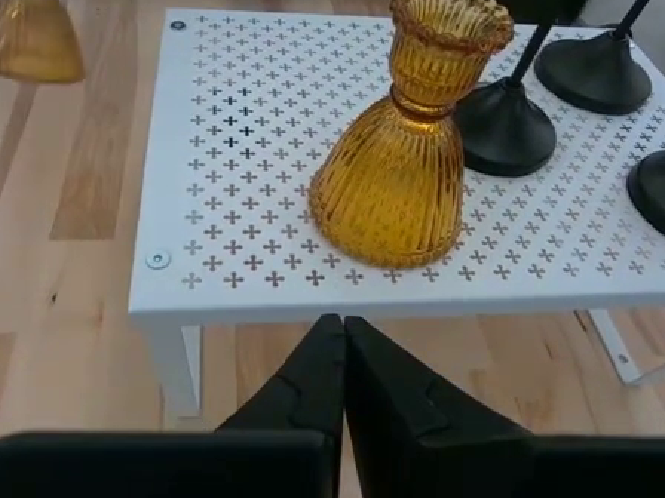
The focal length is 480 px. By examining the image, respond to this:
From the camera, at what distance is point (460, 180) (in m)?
0.194

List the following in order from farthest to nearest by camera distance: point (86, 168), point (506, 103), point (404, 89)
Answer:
point (86, 168) → point (506, 103) → point (404, 89)

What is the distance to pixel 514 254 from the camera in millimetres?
217

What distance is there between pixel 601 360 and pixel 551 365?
0.130ft

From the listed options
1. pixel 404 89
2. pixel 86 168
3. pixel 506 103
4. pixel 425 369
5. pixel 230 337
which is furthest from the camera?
pixel 86 168

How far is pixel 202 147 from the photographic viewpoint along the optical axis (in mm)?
227

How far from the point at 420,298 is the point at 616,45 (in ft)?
0.706

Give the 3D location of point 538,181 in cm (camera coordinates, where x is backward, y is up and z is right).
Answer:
(-24.9, 3.4, 10.2)

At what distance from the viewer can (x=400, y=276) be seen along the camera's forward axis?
0.655ft

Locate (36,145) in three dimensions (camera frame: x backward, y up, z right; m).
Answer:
(-0.392, 0.087, -0.251)

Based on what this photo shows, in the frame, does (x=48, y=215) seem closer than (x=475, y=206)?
No

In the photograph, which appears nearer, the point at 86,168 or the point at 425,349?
the point at 425,349

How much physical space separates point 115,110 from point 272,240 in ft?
1.041

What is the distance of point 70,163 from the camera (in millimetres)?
387

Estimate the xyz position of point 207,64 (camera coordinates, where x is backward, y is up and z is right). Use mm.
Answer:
(-266, 103, -70)

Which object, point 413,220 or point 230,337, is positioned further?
point 230,337

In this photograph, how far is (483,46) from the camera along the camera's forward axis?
0.144m

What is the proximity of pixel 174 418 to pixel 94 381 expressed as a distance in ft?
0.183

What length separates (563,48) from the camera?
31.1 centimetres

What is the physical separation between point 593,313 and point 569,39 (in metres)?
0.197

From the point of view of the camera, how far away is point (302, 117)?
0.823 feet

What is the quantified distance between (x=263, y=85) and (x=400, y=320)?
0.605 feet

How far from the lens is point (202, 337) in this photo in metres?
0.314
